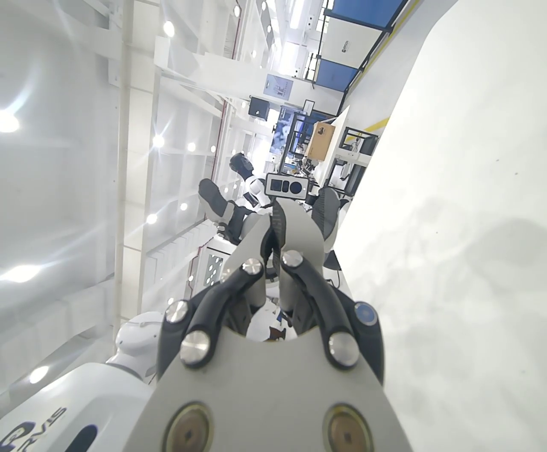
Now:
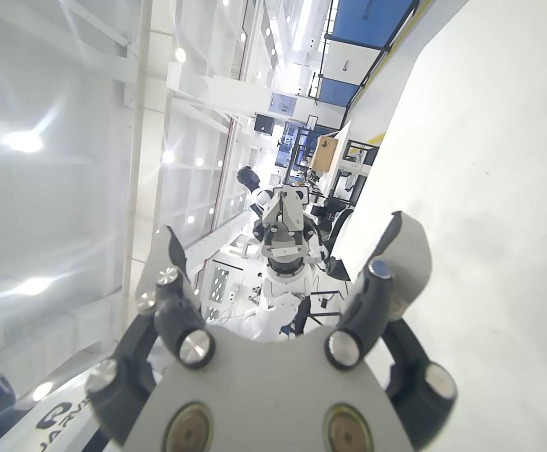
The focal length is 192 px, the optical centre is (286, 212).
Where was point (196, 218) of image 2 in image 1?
[189, 206]
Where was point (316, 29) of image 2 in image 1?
[315, 5]
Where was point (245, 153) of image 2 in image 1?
[239, 138]
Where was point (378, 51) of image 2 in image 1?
[380, 31]
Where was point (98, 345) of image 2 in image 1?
[92, 330]
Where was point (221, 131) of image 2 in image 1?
[214, 114]
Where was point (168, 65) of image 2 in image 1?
[155, 40]
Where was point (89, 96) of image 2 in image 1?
[70, 73]
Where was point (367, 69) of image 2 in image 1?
[367, 51]
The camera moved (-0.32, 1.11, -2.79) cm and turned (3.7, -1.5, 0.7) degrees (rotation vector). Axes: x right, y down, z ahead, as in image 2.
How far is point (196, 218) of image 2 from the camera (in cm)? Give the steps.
In image 1: (189, 206)
Lens distortion: small
Corrected for the turn = (189, 206) rotated by (-3.7, 1.5, -0.7) degrees = (195, 220)
Parallax in y = 220 - 218 = 2 px, too small to triangulate
Depth ≈ 487.7 cm
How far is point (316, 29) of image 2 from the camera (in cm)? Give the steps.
In image 1: (315, 5)
Lens distortion: small
Corrected for the turn = (315, 5) rotated by (-3.7, 1.5, -0.7) degrees = (316, 29)
Parallax in x = 316 - 316 = 0 px, too small to triangulate
Depth ≈ 428.5 cm
